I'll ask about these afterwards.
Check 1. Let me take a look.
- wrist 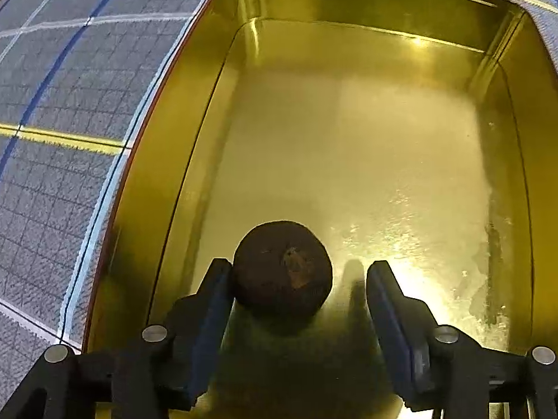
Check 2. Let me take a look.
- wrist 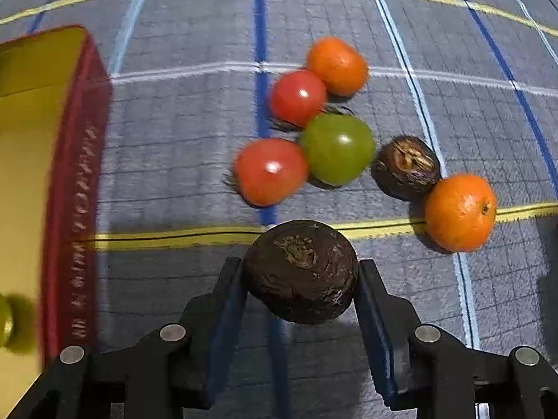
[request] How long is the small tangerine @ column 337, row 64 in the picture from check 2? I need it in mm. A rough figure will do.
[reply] About 38mm, I think.
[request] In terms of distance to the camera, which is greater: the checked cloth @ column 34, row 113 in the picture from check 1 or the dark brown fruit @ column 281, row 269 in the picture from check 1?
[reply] The checked cloth.
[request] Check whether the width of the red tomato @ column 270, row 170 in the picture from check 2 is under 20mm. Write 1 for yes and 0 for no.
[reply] 0
